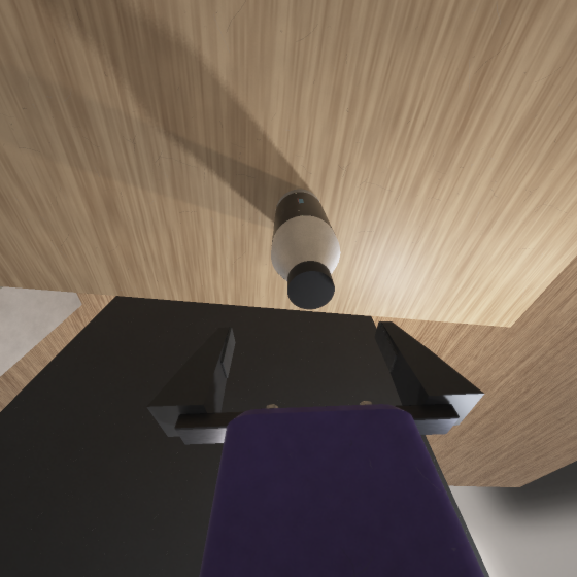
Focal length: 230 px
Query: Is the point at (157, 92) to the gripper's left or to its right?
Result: left
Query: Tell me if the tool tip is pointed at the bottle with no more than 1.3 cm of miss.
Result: no
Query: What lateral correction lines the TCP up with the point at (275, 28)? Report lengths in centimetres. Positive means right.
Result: -1.6
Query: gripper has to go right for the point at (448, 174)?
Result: yes
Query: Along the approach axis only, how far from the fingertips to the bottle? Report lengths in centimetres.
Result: 4.5
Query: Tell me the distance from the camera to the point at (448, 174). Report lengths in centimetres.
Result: 25.3
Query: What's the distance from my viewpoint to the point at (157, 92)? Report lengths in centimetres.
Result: 21.0
